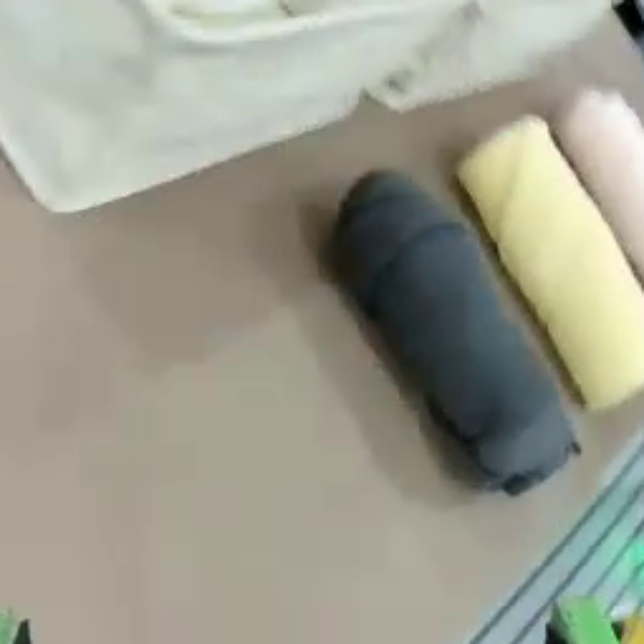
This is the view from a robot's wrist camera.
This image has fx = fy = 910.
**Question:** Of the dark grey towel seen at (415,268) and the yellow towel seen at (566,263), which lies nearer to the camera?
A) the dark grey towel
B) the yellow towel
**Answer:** A) the dark grey towel

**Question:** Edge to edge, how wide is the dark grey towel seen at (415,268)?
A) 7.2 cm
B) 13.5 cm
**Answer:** A) 7.2 cm

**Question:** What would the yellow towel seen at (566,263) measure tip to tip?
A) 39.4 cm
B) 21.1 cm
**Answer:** B) 21.1 cm

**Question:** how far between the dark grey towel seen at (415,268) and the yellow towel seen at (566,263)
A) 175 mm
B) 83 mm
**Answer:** A) 175 mm

